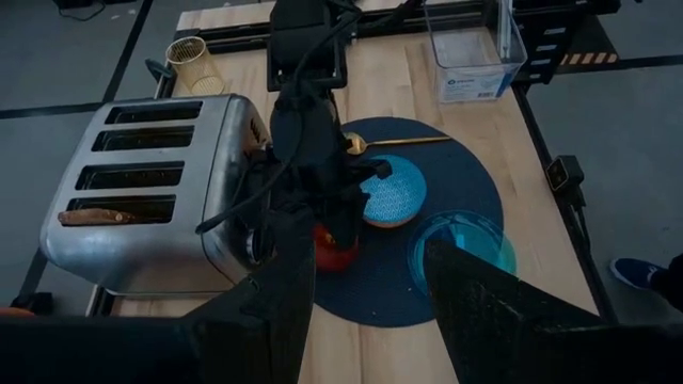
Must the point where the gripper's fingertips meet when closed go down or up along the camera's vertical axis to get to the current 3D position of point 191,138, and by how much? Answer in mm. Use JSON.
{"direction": "up", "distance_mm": 95}

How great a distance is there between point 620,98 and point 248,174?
1.964 metres

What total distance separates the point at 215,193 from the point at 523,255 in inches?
17.79

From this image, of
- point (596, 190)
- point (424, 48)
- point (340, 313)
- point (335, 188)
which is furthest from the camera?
point (596, 190)

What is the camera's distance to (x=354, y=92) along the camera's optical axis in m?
0.725

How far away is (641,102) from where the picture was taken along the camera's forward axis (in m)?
1.652

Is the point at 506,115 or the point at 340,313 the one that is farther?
the point at 506,115

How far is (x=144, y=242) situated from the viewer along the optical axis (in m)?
0.392

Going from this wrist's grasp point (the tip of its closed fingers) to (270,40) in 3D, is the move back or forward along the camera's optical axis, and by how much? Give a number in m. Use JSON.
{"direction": "forward", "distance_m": 0.245}

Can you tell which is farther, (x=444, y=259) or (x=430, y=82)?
(x=430, y=82)

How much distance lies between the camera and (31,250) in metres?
1.545

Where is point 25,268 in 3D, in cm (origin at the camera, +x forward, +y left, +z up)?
(150.1, 139.9, -32.0)

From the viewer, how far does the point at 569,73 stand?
1.794 meters

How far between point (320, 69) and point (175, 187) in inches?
8.75

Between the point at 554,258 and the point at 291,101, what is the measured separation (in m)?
0.457

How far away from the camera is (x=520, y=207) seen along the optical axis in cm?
56.3

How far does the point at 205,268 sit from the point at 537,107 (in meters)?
1.772

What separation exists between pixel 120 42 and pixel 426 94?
239.0 centimetres

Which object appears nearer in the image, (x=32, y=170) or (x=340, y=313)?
(x=340, y=313)

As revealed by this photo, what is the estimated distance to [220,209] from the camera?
15.95 inches

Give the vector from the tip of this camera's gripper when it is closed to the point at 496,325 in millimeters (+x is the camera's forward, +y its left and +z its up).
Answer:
(-42, -20, -6)

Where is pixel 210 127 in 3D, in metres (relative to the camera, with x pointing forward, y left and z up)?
(0.456, 0.176, 0.090)

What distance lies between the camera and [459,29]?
0.784 m

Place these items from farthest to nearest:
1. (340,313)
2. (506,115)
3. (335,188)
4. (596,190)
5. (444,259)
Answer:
(596,190) → (506,115) → (340,313) → (335,188) → (444,259)

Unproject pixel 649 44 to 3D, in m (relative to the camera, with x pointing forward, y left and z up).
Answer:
(1.840, -1.641, 0.813)

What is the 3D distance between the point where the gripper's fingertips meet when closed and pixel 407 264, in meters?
0.435

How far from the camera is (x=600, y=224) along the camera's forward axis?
137.2 centimetres
